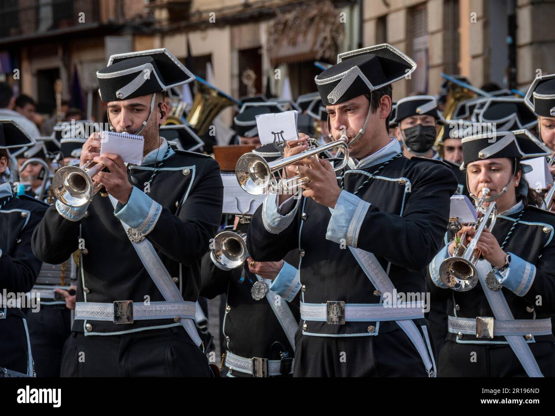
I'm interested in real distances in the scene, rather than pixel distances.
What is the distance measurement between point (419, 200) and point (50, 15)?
113 feet

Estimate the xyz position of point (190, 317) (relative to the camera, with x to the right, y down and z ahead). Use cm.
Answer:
(-41, 52, 508)

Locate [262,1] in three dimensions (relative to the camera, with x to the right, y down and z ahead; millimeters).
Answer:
(-381, -5161, 27000)

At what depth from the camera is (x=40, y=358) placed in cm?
796

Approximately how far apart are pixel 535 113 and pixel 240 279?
2.57 meters

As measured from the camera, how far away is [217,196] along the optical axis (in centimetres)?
518

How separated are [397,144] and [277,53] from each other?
21.3 m

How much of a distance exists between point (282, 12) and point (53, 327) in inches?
731

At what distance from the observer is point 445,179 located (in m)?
4.88

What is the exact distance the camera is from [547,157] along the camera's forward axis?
7132 mm

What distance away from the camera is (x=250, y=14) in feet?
89.2

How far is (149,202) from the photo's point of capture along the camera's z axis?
187 inches

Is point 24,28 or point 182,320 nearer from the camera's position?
point 182,320

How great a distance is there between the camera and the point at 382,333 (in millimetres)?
4718

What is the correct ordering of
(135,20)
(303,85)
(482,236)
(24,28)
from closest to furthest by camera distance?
(482,236)
(303,85)
(135,20)
(24,28)

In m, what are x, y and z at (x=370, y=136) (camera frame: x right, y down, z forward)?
(0.42, -0.32, 4.88)

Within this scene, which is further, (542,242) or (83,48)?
(83,48)

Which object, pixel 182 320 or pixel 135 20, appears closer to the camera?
pixel 182 320

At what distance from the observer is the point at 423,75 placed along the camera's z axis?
20170mm

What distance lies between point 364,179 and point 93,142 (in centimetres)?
122

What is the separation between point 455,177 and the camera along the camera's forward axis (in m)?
4.95

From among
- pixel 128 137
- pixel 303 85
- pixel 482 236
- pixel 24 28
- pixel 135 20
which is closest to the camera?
pixel 128 137

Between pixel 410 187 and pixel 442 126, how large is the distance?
206 inches
